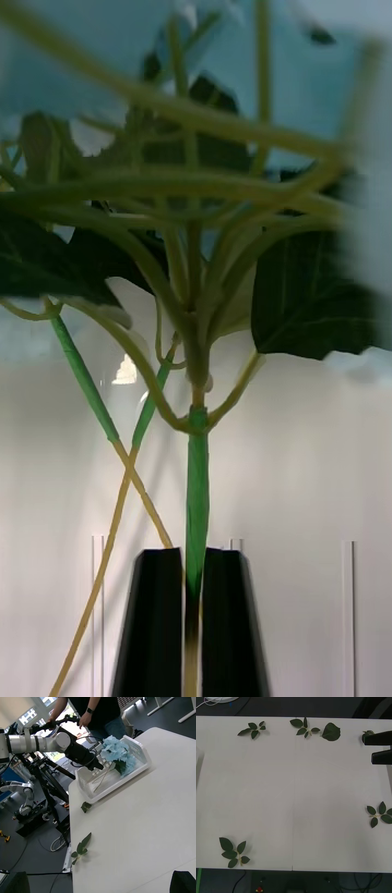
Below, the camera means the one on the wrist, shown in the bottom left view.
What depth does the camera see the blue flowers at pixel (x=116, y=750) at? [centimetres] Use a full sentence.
The depth of the blue flowers at pixel (x=116, y=750) is 76.3 centimetres.
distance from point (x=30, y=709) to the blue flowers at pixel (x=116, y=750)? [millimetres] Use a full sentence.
The distance of point (x=30, y=709) from the blue flowers at pixel (x=116, y=750) is about 3979 millimetres.
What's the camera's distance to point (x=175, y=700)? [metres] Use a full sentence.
The z-distance from the camera to point (x=175, y=700) is 2.873 metres.
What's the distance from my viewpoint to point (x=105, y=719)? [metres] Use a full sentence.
The estimated depth of point (x=105, y=719) from the camera is 1.321 metres.
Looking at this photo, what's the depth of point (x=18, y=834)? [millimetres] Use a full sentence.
The distance between the lens and point (x=18, y=834) is 2539 millimetres.
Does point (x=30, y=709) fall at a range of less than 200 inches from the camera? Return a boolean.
True
